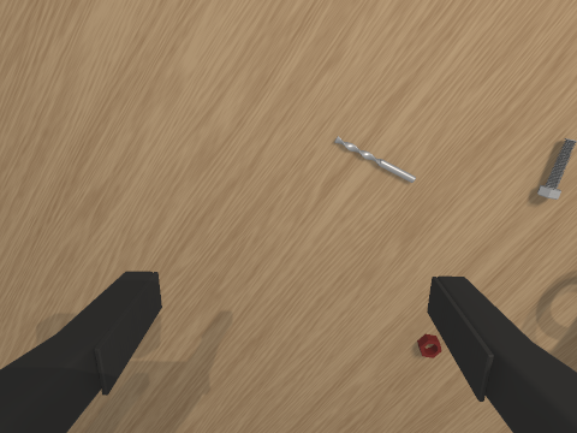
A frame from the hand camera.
Question: Is the nut near (429, 350) or is the bolt near (557, 172) the farther one from the camera?
Answer: The nut.

Question: How far from the camera would you say the point at (178, 58) is?
Answer: Approx. 244mm.

Question: Q: distance between the nut near (429, 350) and the bolt near (557, 172)?
Answer: Approx. 165mm.

Question: What is the depth value of the point at (417, 256)?
Answer: Approx. 286mm.

Question: What is the Euclidean distance between the point at (230, 130) and the point at (417, 256)?
Answer: Approx. 166mm.

Question: What depth does the camera see the point at (278, 336) at?
Answer: Approx. 313mm.

Question: The point at (278, 336) from the point at (178, 58), distance?
Answer: Approx. 220mm.

Question: Checking: how far is the point at (363, 206) from my camera right now?
Answer: Approx. 274mm.

